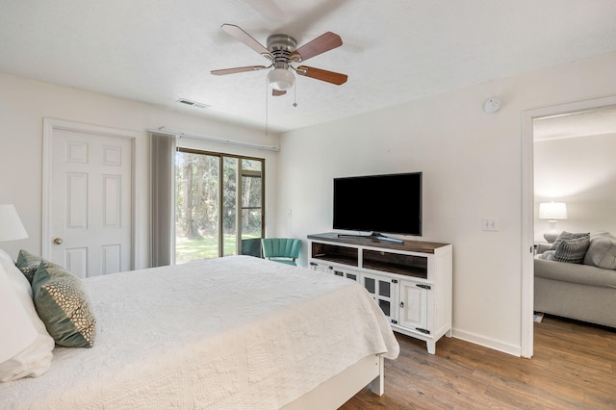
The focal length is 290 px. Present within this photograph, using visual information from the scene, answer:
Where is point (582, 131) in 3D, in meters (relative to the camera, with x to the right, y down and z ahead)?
(4.29, -1.15, 4.49)

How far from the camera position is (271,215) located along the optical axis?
4758 millimetres

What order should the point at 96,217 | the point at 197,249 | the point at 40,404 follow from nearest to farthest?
the point at 40,404
the point at 96,217
the point at 197,249

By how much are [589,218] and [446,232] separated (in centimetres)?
380

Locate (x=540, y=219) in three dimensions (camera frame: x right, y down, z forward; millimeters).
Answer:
(4274, 274, 5289)

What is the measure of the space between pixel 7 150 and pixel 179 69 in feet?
5.62

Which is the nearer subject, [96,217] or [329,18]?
[329,18]

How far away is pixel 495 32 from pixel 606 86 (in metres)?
1.11

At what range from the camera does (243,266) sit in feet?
8.41

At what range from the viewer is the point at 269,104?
10.9 feet

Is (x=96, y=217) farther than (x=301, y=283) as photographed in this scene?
Yes

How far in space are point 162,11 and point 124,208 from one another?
2.31 m

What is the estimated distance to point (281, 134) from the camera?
4.75 m

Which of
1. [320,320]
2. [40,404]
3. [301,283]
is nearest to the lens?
[40,404]

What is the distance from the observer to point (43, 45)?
82.1 inches

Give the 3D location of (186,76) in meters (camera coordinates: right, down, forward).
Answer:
(-1.09, -1.15, 2.58)

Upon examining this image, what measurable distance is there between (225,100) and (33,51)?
1.55 m

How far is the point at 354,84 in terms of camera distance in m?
2.75

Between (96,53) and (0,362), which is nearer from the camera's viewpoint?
(0,362)

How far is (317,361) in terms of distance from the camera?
62.4 inches

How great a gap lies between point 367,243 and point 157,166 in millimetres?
2573

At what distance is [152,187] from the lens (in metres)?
3.38

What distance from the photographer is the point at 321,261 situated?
3396mm
